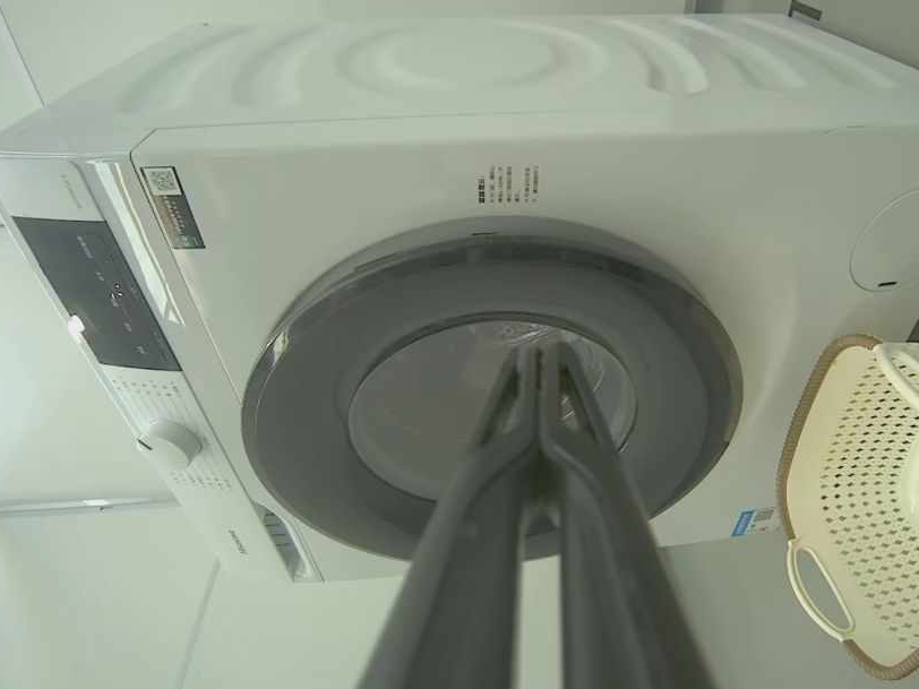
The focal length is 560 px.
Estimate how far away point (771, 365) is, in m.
0.50
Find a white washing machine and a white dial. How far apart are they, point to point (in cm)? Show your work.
White washing machine: at (324, 208), depth ≈ 36.2 cm
White dial: at (168, 444), depth ≈ 46.8 cm
Gap across the image ≈ 25.4 cm
Depth gap = 46.8 - 36.2 = 10.6 cm
Straight-line distance = sqrt(gap across the image^2 + depth gap^2) = sqrt(25.4^2 + 10.6^2) = 27.5 cm
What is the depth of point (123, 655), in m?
1.12
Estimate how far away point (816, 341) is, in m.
0.49
